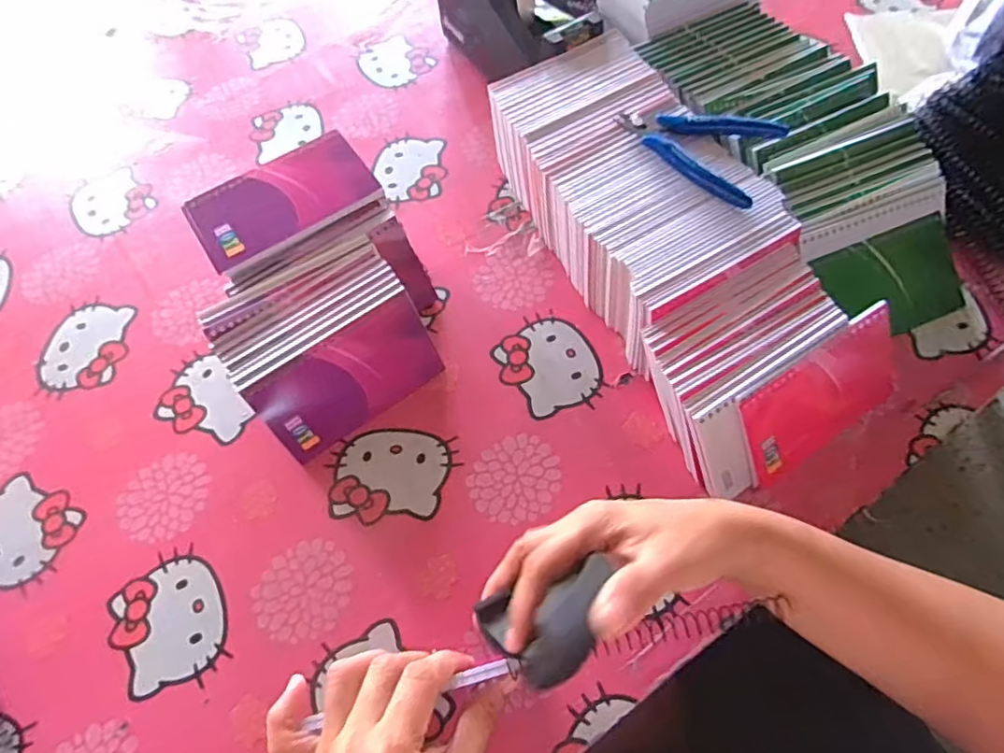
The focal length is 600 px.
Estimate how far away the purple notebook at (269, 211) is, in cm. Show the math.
Endpoints: (198, 240), (360, 156)
Actual size: about 13.7 cm
Size in the image = sqrt((360 - 198)^2 + (240 - 156)^2) = 182 px
Distance = focal length * actual size / size in the image = 600 * 13.7 / 182 = 45.2 cm
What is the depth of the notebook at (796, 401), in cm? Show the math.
Endpoints: (703, 478), (894, 347)
Actual size: about 15.7 cm
Size in the image = sqrt((894 - 703)^2 + (478 - 347)^2) = 232 px
Distance = focal length * actual size / size in the image = 600 * 15.7 / 232 = 40.6 cm
